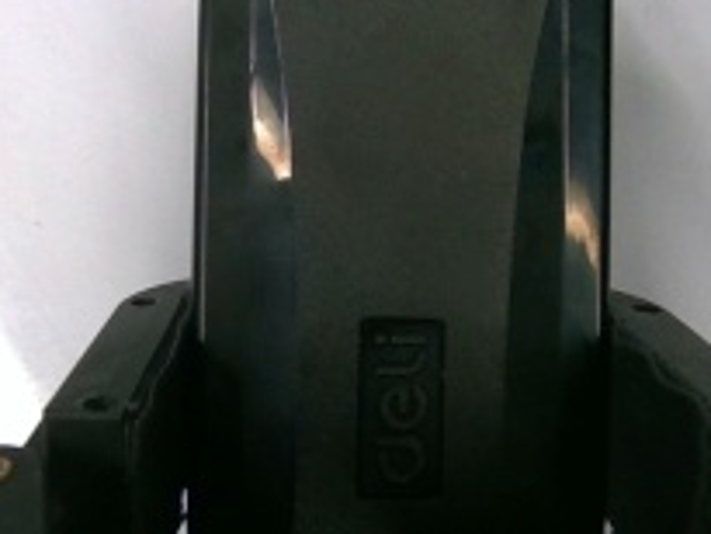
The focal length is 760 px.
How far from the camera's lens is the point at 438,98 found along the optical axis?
0.078 m

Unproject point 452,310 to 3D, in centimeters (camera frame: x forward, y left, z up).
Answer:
(7.7, -1.0, -0.4)

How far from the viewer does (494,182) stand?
0.255 feet

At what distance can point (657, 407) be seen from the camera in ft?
0.233

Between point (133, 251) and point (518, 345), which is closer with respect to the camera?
point (518, 345)

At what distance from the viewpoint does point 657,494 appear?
0.071m

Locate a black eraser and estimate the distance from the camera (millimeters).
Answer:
(404,282), 77 millimeters

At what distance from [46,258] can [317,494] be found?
0.067 metres

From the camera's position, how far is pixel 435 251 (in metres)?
0.077

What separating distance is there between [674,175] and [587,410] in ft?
0.210

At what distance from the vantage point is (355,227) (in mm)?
76

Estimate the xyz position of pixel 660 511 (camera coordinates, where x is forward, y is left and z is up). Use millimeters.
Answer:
(70, -28, -22)

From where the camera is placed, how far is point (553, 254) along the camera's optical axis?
79 mm

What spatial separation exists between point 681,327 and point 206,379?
5.1cm

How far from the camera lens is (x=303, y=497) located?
0.246ft

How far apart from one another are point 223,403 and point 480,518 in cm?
2.8

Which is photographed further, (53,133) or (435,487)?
(53,133)
